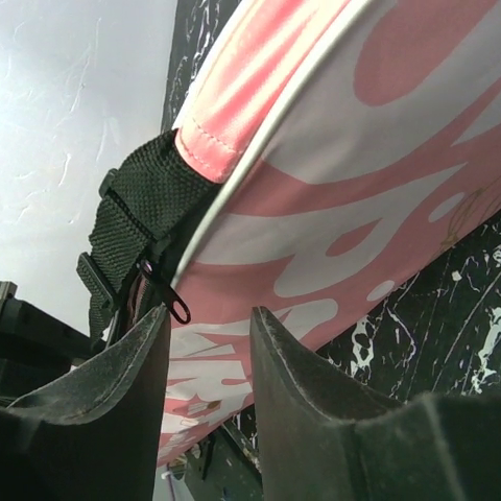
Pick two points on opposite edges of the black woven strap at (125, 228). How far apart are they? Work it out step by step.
Physical size ~ 2.4 cm
Endpoints: (98, 207), (160, 255)
Apparent size = sqrt((160 - 98)**2 + (255 - 207)**2) = 78 px
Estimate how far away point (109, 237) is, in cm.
14.6
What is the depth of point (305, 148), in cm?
11.0
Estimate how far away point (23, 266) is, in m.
0.819
